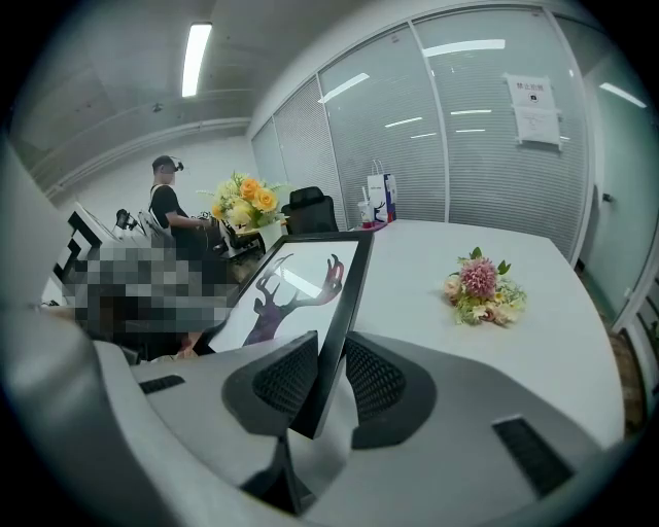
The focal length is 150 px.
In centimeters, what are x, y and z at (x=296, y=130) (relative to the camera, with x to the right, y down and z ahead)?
(-46.7, -174.8, 170.4)

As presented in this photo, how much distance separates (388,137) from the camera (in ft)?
3.358

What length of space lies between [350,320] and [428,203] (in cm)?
128.8

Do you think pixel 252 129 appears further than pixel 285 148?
Yes

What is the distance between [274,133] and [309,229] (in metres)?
1.986

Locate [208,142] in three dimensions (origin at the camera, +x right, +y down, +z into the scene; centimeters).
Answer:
(-251.0, -241.7, 222.7)

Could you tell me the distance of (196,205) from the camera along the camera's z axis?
239.1 centimetres

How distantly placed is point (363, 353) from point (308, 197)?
4.984ft

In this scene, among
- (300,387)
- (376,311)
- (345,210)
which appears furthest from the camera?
(345,210)

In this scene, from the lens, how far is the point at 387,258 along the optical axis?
492 millimetres

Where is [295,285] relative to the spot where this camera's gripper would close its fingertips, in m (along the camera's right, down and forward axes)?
(-0.029, -0.027, 0.045)

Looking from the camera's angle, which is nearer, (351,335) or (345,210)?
(351,335)

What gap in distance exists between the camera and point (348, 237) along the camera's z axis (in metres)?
0.177

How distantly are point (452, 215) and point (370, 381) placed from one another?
1296 mm

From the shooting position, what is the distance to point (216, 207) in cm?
30.0

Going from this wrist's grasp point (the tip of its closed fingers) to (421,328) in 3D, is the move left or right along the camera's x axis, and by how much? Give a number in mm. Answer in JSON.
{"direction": "right", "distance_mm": 171}

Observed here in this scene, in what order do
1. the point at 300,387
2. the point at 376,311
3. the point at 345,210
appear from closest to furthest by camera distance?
the point at 300,387 < the point at 376,311 < the point at 345,210

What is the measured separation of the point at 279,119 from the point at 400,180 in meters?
2.104

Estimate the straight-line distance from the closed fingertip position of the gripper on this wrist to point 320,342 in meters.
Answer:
0.014

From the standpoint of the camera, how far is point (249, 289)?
0.524ft

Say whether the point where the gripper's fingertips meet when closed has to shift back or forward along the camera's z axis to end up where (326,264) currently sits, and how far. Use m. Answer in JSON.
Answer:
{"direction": "forward", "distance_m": 0.051}

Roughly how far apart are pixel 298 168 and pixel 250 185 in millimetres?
2167

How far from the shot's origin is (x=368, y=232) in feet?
0.573

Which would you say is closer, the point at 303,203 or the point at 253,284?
the point at 253,284

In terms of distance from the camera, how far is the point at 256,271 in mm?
179

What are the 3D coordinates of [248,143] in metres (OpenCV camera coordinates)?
(-1.824, -2.592, 2.735)

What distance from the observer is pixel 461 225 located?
61.3 centimetres
